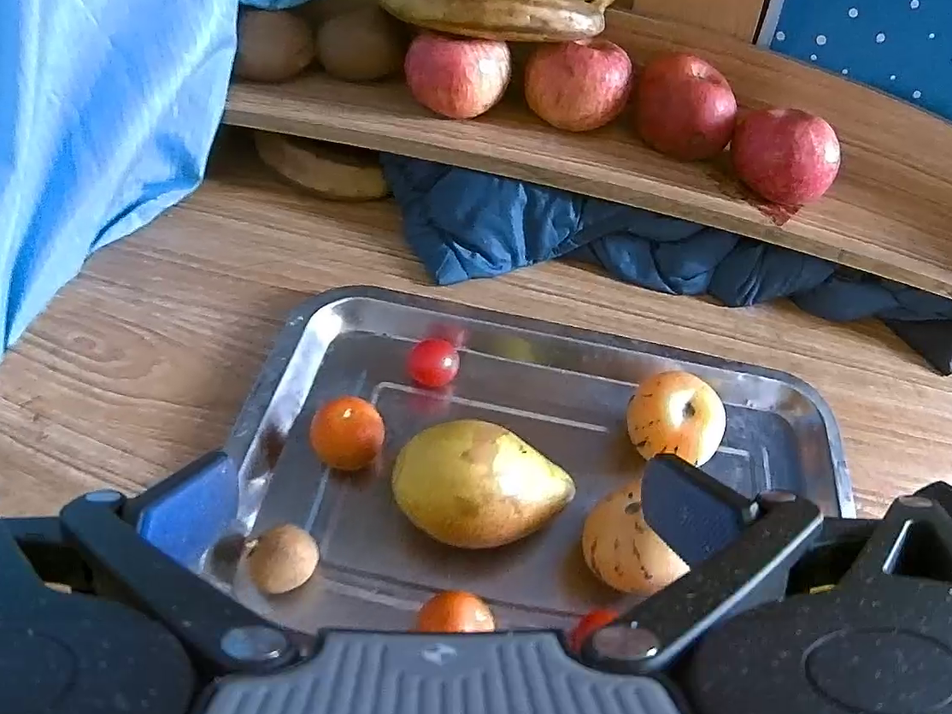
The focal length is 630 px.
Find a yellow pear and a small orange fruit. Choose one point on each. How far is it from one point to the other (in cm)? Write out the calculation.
Yellow pear: at (478, 482), depth ~ 22.4 cm
Small orange fruit: at (347, 431), depth ~ 26.5 cm
Offset across the image ~ 5.5 cm
Depth offset = 26.5 - 22.4 = 4.1 cm
Distance = sqrt(offset across the image**2 + depth offset**2) = sqrt(5.5**2 + 4.1**2) = 6.9 cm
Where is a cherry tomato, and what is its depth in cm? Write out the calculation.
Pixel: (432, 362)
Edge pixels: (433, 337), (433, 389)
Span in pixels = 389 - 337 = 52 px
Real span ~ 2.6 cm
Distance = focal length * real span / span in pixels = 630 * 2.6 / 52 = 31.5 cm
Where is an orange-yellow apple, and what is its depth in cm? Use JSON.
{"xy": [676, 418], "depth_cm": 26.9}
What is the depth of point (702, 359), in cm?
32.3
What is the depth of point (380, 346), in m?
0.33
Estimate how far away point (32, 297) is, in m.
0.31
